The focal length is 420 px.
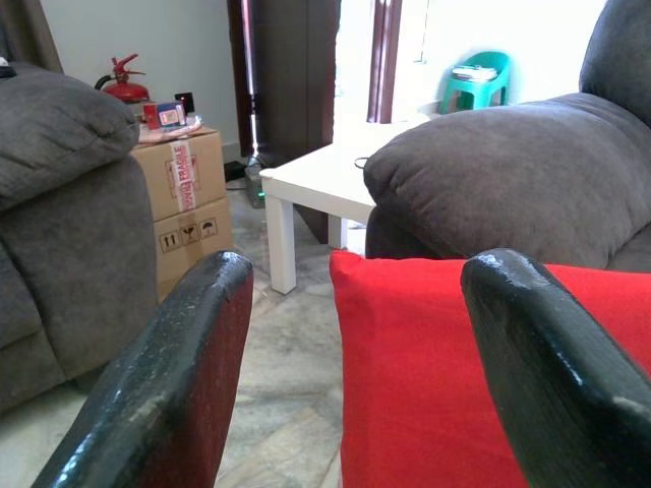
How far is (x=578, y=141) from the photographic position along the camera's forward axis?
50.6 centimetres

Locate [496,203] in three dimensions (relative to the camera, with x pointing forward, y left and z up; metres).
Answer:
(0.387, -0.159, 0.039)

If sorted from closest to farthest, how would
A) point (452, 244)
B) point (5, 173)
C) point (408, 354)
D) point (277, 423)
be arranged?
point (408, 354) < point (452, 244) < point (5, 173) < point (277, 423)

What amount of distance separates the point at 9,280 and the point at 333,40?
2.782 ft

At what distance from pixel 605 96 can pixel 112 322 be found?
98.5 centimetres

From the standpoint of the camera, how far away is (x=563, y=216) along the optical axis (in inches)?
15.84

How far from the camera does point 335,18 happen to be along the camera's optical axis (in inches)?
39.06

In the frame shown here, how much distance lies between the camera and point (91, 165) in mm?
596

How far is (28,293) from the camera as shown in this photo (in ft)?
2.04

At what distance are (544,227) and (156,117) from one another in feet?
2.68

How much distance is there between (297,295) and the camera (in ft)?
3.52

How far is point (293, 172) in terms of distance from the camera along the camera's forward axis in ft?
3.02

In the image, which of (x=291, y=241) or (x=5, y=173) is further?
(x=291, y=241)

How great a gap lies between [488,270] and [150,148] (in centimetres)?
90.3

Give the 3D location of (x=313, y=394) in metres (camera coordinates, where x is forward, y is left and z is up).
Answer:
(0.818, 0.030, -0.300)

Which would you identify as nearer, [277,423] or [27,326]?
[27,326]

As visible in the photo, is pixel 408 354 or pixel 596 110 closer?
pixel 408 354

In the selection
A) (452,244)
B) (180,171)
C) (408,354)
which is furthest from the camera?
(180,171)

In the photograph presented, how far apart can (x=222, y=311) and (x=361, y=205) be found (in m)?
0.74

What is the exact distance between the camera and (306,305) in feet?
3.42

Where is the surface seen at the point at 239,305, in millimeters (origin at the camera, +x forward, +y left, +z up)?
(87, 19, -13)

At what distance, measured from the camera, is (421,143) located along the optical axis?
17.39 inches
